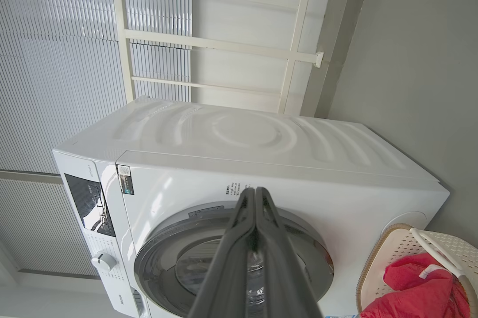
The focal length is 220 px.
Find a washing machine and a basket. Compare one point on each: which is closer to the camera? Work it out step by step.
Washing machine: pixel (159, 167), depth ≈ 40.6 cm
Basket: pixel (477, 273), depth ≈ 30.3 cm
Comparison: 30.3 < 40.6
Closer: basket
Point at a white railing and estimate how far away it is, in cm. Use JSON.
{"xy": [291, 54], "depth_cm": 109.1}
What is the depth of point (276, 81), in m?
1.216
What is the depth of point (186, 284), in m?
0.581
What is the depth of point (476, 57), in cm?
44.8
